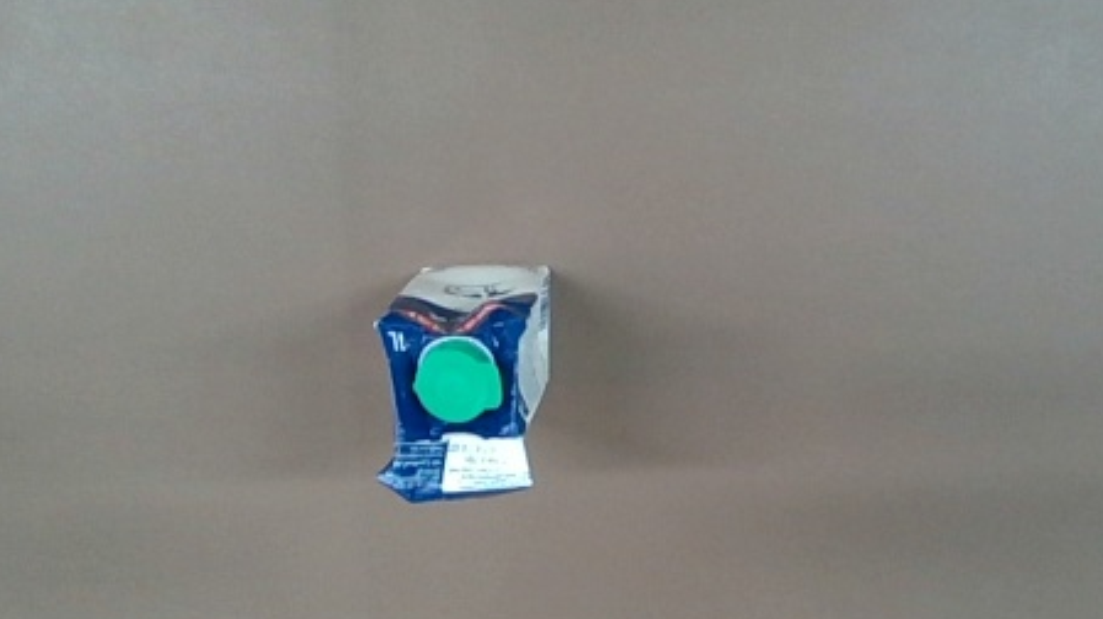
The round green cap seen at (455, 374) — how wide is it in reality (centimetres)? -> 3.5
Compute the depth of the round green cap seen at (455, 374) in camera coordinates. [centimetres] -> 37.1
